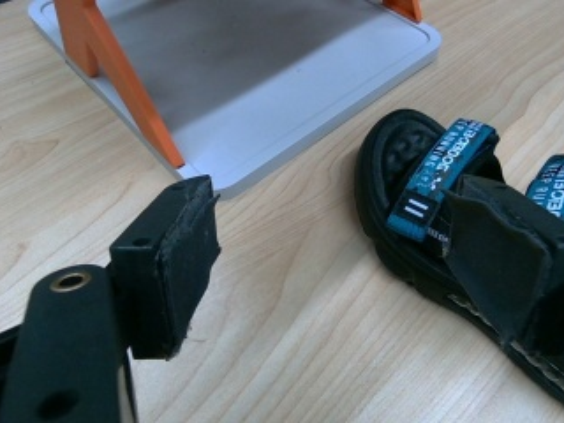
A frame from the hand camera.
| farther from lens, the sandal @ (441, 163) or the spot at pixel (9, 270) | The spot at pixel (9, 270) |
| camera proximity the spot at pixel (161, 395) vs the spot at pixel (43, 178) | The spot at pixel (161, 395) |
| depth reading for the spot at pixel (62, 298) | 6.9 cm |
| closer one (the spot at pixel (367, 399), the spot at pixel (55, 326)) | The spot at pixel (55, 326) |
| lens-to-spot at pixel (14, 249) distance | 21.7 cm |
